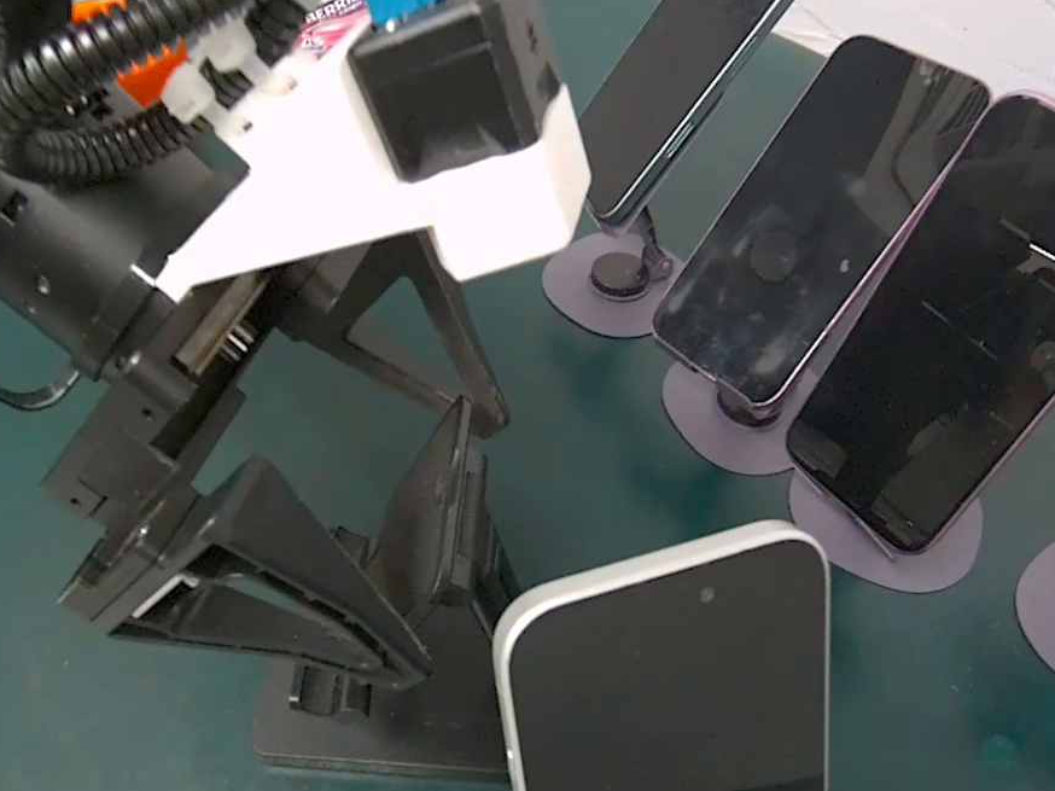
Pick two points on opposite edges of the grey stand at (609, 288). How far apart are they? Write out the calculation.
Real size ≈ 6.6 cm
Edges: (568, 317), (664, 252)
Apparent size = √((664 - 568)² + (317 - 252)²) = 116 px
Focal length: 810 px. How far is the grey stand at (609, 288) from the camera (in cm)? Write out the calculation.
Distance from the camera = focal length × real size / apparent size = 810 × 6.6 / 116 = 46.1 cm
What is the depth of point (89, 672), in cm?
33.4
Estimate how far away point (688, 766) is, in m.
0.172
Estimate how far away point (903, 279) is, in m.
0.297
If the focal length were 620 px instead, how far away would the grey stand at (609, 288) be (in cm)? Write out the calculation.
Distance from the camera = focal length × real size / apparent size = 620 × 6.6 / 116 = 35.3 cm
